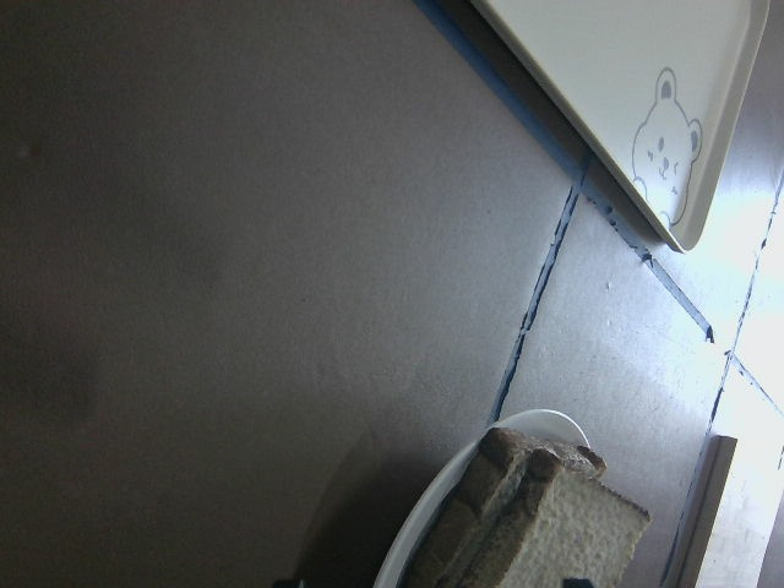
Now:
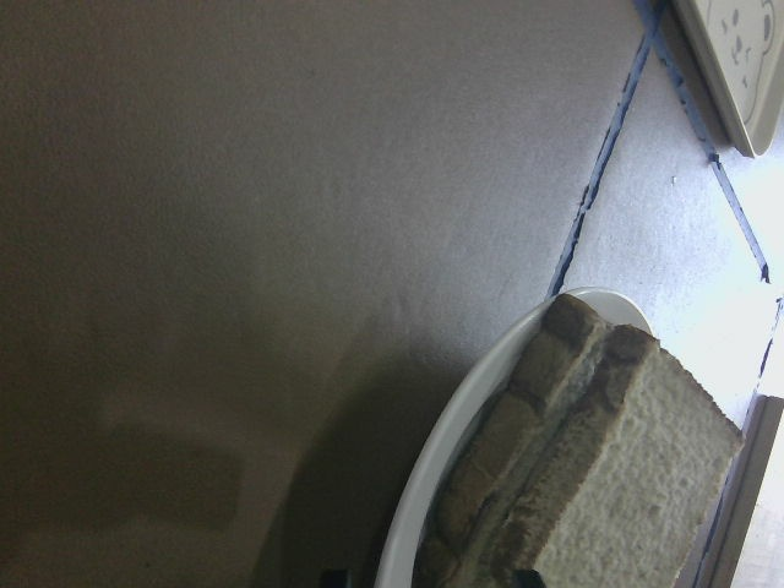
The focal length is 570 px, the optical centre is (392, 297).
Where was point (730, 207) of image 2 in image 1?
[668, 291]
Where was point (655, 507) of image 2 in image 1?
[573, 578]
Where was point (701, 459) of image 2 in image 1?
[613, 537]
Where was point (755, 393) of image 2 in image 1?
[707, 436]
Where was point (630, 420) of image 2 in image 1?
[545, 521]
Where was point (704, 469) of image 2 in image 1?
[617, 543]
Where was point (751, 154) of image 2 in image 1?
[681, 251]
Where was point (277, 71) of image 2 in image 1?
[279, 305]
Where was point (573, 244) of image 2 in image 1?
[516, 359]
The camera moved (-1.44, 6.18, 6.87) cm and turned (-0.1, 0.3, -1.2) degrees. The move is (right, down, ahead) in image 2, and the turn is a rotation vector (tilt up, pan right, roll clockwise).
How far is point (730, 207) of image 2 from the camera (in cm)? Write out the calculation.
In image 1: (668, 291)
Lens distortion: small
Without the rotation = (668, 291) rotated by (0.1, -0.3, 1.2) degrees = (664, 296)
Disparity in y = 296 − 207 = 89 px
Pixels from centre = 296 − 297 = -1 px
Depth = (focal length × move down − pixels from centre × move ahead) / disparity = (570 × 6.18 − (-1) × 6.87) / 89 = (3522.6 − (-6.87)) / 89 = 3529.47 / 89 = 39.7 cm
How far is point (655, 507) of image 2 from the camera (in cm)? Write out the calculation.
In image 1: (573, 578)
Lens distortion: small
Without the rotation = (573, 578) rotated by (0.1, -0.3, 1.2) degrees = (564, 580)
Disparity in x = 564 − 655 = -91 px
Pixels from centre = 564 − 392 = 172 px
Depth = (focal length × move right − pixels from centre × move ahead) / disparity = (570 × (-1.44) − 172 × 6.87) / (-91) = (-820.8 − 1181.64) / (-91) = -2002.44 / (-91) = 22.0 cm
